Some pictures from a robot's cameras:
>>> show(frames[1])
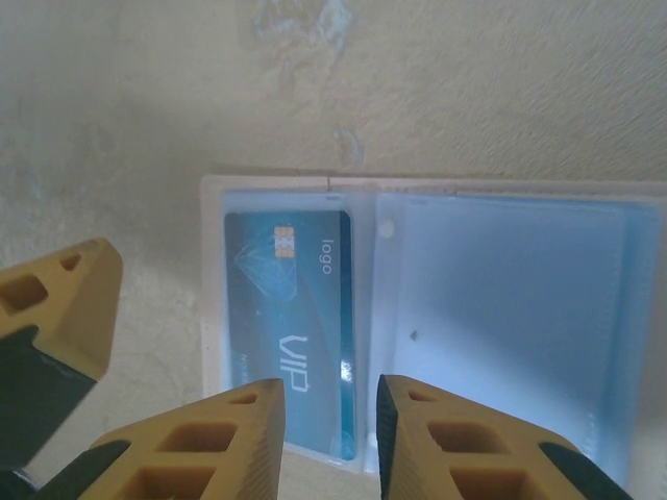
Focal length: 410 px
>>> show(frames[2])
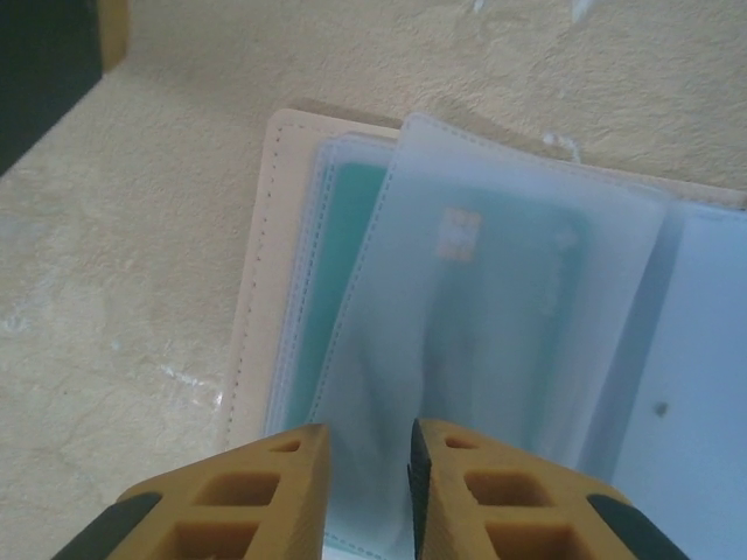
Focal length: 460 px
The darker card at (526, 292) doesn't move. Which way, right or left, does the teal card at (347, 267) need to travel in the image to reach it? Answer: right
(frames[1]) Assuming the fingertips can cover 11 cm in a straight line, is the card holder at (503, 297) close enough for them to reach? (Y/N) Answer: Y
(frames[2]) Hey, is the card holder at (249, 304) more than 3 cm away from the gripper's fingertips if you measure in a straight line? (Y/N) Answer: Y
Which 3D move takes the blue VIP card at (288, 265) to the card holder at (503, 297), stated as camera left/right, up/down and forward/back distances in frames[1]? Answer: 6.4 cm right / 0.7 cm down / 3.9 cm back
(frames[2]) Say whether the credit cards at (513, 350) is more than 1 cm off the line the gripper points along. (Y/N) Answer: Y
